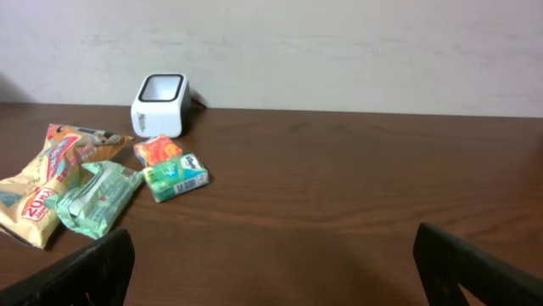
[request] If the barcode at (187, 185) were moved to the other side of the green packet at (89, 206), which way would it travel in the picture, left or right?
[reply] left
[request] Suppose the image were accidentally flipped horizontally. Would the green packet at (89, 206) then show up to the right or left of the barcode?
[reply] right
